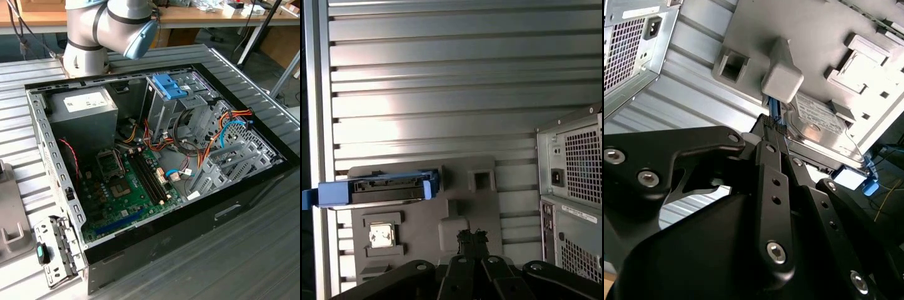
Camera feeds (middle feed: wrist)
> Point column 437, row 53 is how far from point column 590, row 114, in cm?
24.5 centimeters
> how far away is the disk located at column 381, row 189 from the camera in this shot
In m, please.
0.218 meters
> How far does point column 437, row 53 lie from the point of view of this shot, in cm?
38.2 centimeters
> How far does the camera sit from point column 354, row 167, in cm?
36.6 centimeters
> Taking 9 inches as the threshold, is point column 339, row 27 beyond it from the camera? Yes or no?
yes
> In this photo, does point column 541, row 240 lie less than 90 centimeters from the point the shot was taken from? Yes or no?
yes
